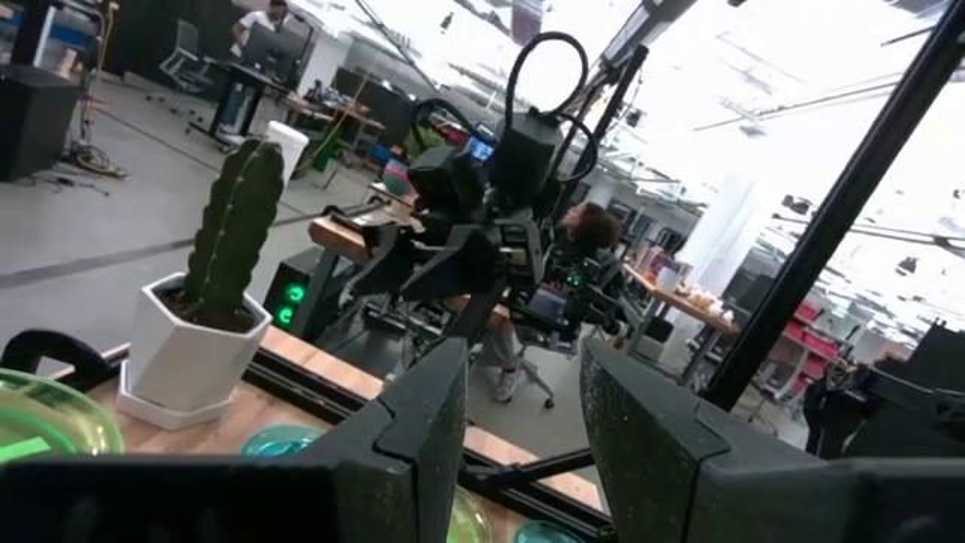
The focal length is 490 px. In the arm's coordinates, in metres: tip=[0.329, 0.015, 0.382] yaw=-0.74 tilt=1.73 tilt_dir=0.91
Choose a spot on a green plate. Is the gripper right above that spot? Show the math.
Green plate: pixel (55, 423)
Going straight down, the gripper lands: below the picture
Offset right in the picture ≈ -0.207 m
Offset up in the picture ≈ 0.174 m
Picture right, in the arm's axes = (cos(yaw), sin(yaw)) = (cos(-0.74), sin(-0.74)) = (0.738, -0.674)
Picture up, in the arm's axes = (-sin(yaw), cos(yaw)) = (0.674, 0.738)
Move = offset right × picture right + offset up × picture up = -0.207 × (0.738, -0.674) + 0.174 × (0.674, 0.738) = (-0.035, 0.268) m
Goal = tip + move = (0.329, 0.015) + (-0.035, 0.268) = (0.294, 0.283) m
Distance to move = √((-0.035)² + 0.268²) = 0.270 m
Lined up (within 0.02 m)? 0.270 ≥ 0.02, so no
